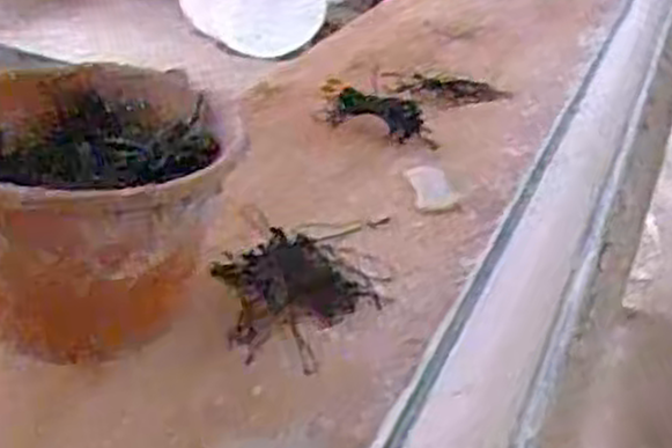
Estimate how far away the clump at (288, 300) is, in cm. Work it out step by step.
Edges: (212, 277), (387, 277)
True size ≈ 18.5 cm
Apparent size = 387 - 212 = 175 px
Focal length ≈ 920 px
Depth = focal length * true size / apparent size = 920 * 18.5 / 175 = 97.3 cm
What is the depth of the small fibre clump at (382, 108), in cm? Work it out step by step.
Edges: (331, 109), (426, 128)
True size ≈ 14.3 cm
Apparent size = sqrt((426 - 331)^2 + (128 - 109)^2) = 97 px
Depth = focal length * true size / apparent size = 920 * 14.3 / 97 = 135.6 cm
